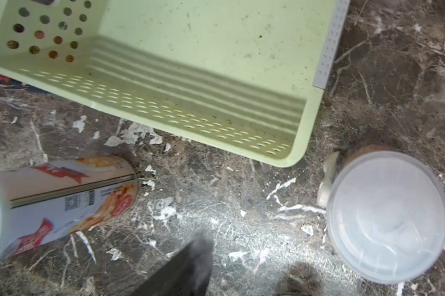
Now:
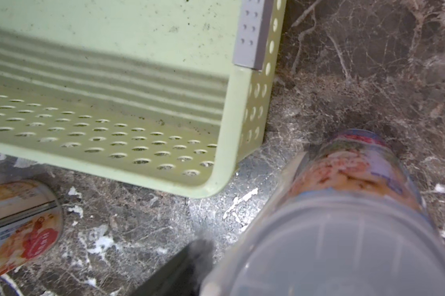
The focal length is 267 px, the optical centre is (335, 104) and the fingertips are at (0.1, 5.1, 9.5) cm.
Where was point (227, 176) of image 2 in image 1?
[301, 155]
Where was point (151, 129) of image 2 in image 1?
[223, 125]
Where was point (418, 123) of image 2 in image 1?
[417, 141]
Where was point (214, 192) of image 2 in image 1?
[291, 164]
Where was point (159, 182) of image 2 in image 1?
[252, 153]
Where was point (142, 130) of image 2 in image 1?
[218, 124]
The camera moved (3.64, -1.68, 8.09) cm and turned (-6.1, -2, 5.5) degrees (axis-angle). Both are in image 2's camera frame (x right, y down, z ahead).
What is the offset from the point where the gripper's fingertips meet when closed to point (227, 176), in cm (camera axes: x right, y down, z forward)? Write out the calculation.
Same point in image 1: (301, 155)
Lens distortion: small
Without the rotation = (301, 155) rotated by (6.1, 2, -5.5) degrees = (314, 128)
Parallax in x = 314 - 227 = 87 px
Pixels from centre = 314 - 335 = -21 px
Depth = (focal length · move right - pixels from centre · move ahead) / parallax = (267 · 3.64 - (-21) · 8.09) / 87 = (971.88 - (-169.89)) / 87 = 1141.77 / 87 = 13.1 cm
Right of the camera ≈ -5.3 cm
Down from the camera ≈ 3.3 cm
From the fingertips = (right, down, depth) - fingertips = (-5.3, 3.3, 13.1) - (0.1, 5.1, 9.5) = (-5.4, -1.8, 3.6) cm
Between the fingers? no
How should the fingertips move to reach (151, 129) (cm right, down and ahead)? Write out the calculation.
Same point in image 1: (223, 125)
Lens distortion: small
Without the rotation = (223, 125) rotated by (6.1, 2, -5.5) degrees = (235, 106)
Parallax in x = 235 - 151 = 84 px
Pixels from centre = 235 - 335 = -100 px
Depth = (focal length · move right - pixels from centre · move ahead) / parallax = (267 · 3.64 - (-100) · 8.09) / 84 = (971.88 - (-809)) / 84 = 1780.88 / 84 = 21.2 cm
Right of the camera ≈ -14.7 cm
Down from the camera ≈ 1.8 cm
From the fingertips = (right, down, depth) - fingertips = (-14.7, 1.8, 21.2) - (0.1, 5.1, 9.5) = (-14.8, -3.3, 11.7) cm
Between the fingers? no
